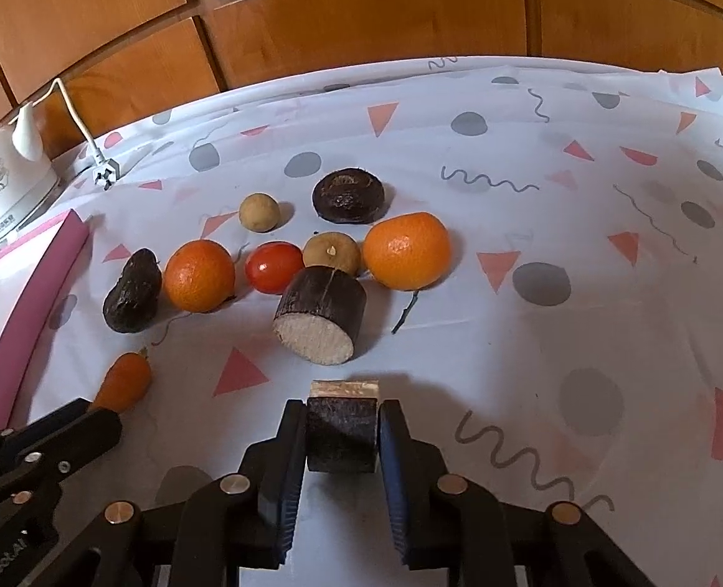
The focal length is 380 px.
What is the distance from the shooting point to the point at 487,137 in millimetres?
273

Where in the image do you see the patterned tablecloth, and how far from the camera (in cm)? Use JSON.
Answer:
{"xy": [567, 222], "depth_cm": 20.1}

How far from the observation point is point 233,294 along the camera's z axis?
19.9cm

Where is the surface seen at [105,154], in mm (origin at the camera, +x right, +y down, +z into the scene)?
(-348, -197, 415)

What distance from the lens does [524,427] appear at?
12.7 centimetres

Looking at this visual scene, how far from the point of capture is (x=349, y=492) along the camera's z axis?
121mm

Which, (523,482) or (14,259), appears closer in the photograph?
(523,482)

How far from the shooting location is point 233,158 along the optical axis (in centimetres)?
30.9

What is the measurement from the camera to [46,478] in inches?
3.36

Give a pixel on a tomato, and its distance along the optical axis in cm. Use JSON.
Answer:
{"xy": [275, 266], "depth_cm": 18.6}

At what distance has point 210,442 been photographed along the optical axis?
0.14 metres

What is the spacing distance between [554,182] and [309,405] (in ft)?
0.72

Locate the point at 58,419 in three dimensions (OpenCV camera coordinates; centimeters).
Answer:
(-13.3, 5.4, 12.2)

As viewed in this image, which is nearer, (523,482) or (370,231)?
(523,482)

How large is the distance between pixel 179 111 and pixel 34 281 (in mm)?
287

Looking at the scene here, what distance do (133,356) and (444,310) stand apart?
149mm

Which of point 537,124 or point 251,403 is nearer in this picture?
point 251,403

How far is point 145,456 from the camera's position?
136mm

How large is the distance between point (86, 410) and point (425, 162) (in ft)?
0.86
